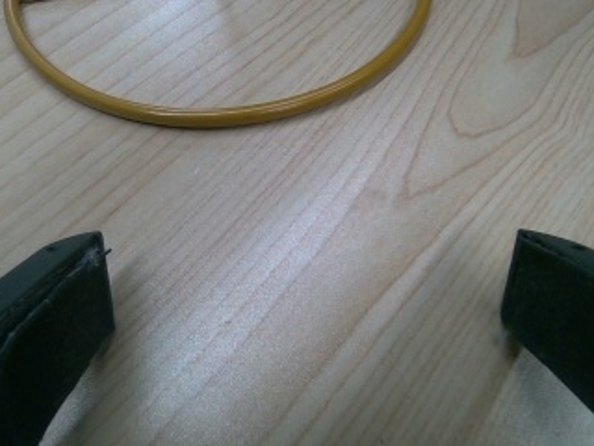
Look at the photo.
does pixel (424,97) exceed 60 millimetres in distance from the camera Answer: yes
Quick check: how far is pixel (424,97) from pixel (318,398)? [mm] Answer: about 93 millimetres
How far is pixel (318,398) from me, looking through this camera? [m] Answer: about 0.086 metres
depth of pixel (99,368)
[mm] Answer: about 85 millimetres
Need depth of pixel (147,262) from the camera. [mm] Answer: about 97 millimetres
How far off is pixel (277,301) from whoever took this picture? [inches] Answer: about 3.7 inches
